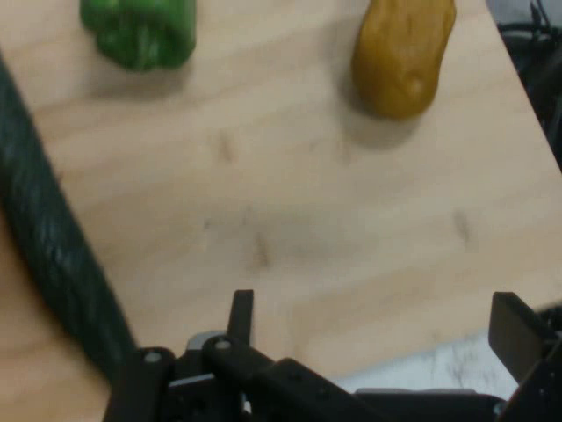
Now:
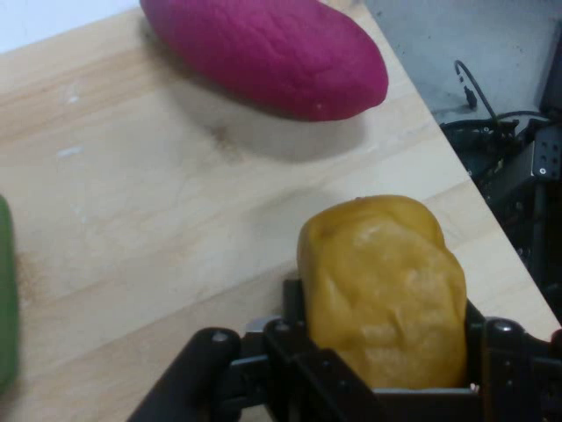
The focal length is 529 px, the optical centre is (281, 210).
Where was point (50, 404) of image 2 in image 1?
[201, 75]
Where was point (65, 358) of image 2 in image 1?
[210, 52]
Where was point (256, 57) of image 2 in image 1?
out of view
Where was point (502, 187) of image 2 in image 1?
[542, 76]
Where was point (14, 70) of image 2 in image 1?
out of view
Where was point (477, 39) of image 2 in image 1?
out of view
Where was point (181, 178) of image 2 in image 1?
out of view
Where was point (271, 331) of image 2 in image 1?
on the gripper
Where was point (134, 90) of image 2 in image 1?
out of view
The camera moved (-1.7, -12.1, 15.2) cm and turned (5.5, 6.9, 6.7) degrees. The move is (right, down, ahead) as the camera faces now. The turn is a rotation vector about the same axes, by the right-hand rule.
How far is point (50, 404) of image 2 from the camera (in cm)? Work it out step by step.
In image 1: (201, 75)
Lens distortion: small
Corrected for the turn = (201, 75) rotated by (-5.5, -6.9, -6.7) degrees = (124, 139)
Disparity in y = 139 - 404 = -265 px
Pixels from centre = 139 - 210 = -71 px
Depth = (focal length * move down - pixels from centre * move ahead) / disparity = (529 * (-12.1) - (-71) * 15.2) / (-265) = (-6400.9 - (-1079.2)) / (-265) = -5321.7 / (-265) = 20.1 cm
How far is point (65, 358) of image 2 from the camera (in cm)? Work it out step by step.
In image 1: (210, 52)
Lens distortion: small
Corrected for the turn = (210, 52) rotated by (-5.5, -6.9, -6.7) degrees = (131, 116)
Disparity in y = 116 - 358 = -242 px
Pixels from centre = 116 - 210 = -94 px
Depth = (focal length * move down - pixels from centre * move ahead) / disparity = (529 * (-12.1) - (-94) * 15.2) / (-242) = (-6400.9 - (-1428.8)) / (-242) = -4972.1 / (-242) = 20.5 cm
